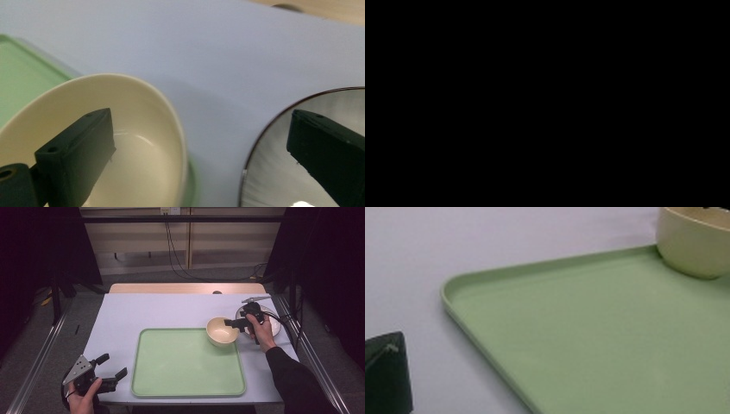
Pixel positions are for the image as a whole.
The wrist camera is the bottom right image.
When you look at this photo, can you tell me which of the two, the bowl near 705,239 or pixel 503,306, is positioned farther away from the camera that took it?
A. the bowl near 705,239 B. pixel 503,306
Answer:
A
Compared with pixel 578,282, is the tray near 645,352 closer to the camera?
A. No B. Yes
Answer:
B
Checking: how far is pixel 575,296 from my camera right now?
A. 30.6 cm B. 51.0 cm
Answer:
A
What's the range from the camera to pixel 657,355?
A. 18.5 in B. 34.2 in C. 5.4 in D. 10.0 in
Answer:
D
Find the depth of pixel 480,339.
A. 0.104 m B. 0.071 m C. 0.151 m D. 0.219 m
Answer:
D
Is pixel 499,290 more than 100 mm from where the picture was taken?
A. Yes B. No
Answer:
A
